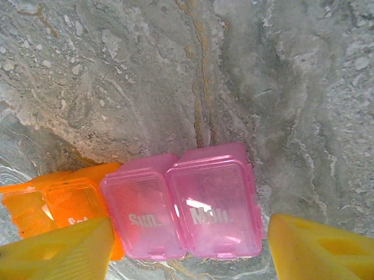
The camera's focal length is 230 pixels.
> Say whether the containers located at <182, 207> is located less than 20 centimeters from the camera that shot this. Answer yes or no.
yes
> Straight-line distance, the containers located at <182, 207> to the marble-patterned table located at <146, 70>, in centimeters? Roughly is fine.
Approximately 6 centimeters.
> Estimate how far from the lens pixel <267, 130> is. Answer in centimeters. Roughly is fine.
About 9 centimeters.
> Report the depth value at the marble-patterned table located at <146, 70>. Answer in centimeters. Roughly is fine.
Somewhere near 9 centimeters.
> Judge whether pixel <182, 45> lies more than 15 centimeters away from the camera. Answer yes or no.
no
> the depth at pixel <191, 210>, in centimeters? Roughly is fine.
About 8 centimeters from the camera.
